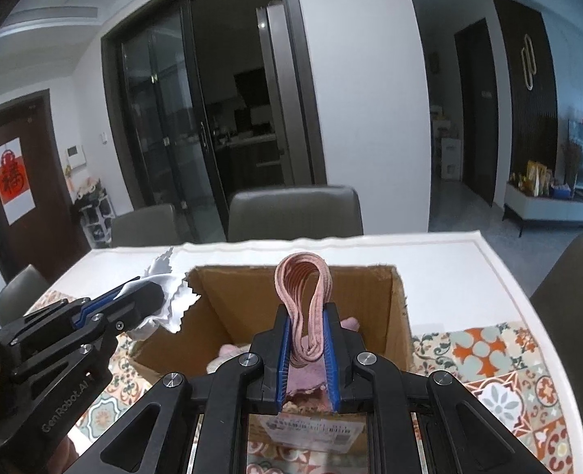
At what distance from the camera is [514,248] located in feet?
4.596

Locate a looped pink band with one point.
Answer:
(303, 273)

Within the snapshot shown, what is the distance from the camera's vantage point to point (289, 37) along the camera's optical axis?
42.34 inches

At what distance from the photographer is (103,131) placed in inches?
57.29

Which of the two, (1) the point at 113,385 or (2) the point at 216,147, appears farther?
(2) the point at 216,147

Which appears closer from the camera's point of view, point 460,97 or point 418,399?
point 418,399

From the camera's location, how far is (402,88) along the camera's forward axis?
3.291 ft

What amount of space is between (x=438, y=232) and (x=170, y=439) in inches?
86.94

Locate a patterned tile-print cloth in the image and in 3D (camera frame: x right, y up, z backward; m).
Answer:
(485, 354), at (0.260, -0.158, -0.236)

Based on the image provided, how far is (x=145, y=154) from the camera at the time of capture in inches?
64.16

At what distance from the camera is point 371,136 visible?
1167mm

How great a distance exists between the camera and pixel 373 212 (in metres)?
1.371

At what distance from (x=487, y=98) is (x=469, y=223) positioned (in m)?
1.428

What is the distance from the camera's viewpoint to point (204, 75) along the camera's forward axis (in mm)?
2989

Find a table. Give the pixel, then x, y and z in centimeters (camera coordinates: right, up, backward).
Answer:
(444,257), at (31.0, -4.1, -44.3)

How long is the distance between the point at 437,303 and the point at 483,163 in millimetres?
2827

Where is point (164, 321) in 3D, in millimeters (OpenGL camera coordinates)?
(-74, -47, -125)

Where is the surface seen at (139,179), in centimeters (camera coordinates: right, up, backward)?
(-122.7, 46.5, -172.0)

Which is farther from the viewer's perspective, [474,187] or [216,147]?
[216,147]

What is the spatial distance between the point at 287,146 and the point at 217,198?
58.1 centimetres
